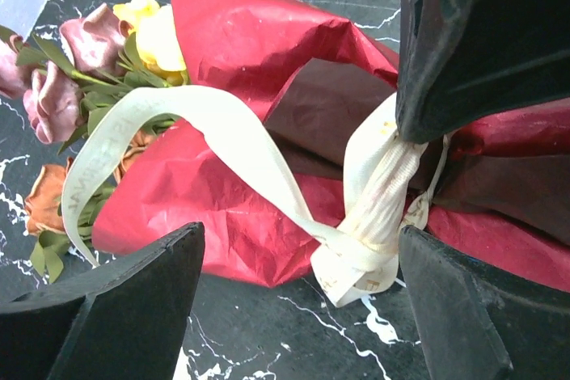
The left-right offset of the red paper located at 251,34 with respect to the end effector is 27 mm left.
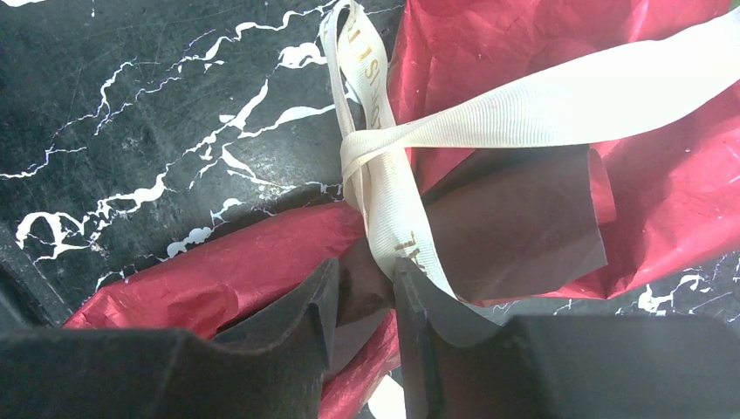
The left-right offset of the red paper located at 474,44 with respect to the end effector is 53 mm right.
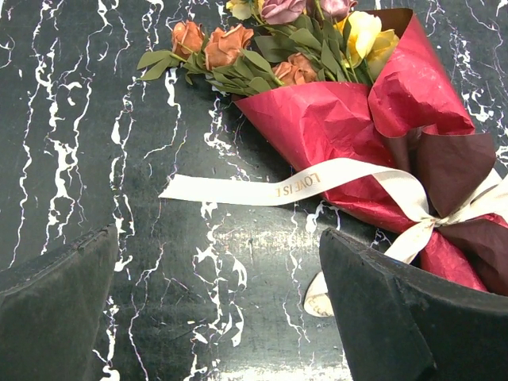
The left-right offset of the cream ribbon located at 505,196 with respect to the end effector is 249 mm right.
